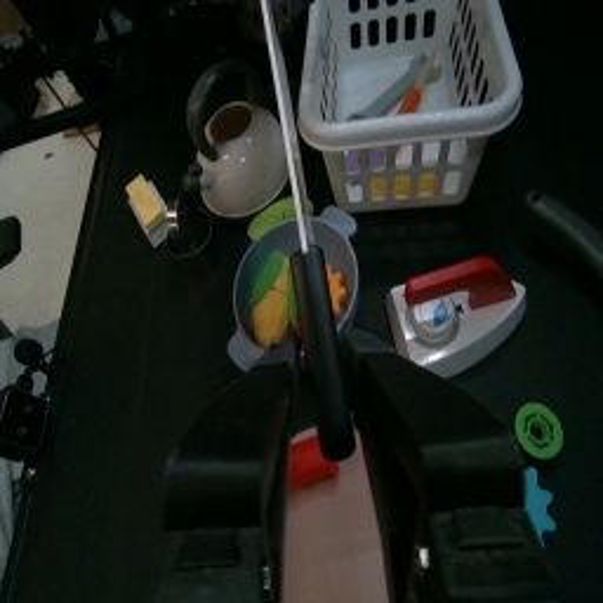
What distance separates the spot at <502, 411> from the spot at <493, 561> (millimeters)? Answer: 284 millimetres.
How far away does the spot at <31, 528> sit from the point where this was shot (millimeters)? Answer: 341 millimetres.
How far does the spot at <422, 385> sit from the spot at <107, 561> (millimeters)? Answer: 339 millimetres.
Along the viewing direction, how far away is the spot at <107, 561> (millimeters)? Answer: 319 millimetres.
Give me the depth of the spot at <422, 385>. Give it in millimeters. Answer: 94 millimetres.
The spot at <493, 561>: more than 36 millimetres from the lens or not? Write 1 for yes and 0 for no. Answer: 1
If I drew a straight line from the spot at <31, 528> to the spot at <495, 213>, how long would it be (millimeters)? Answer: 519 millimetres.
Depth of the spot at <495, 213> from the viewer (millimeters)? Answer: 399 millimetres.
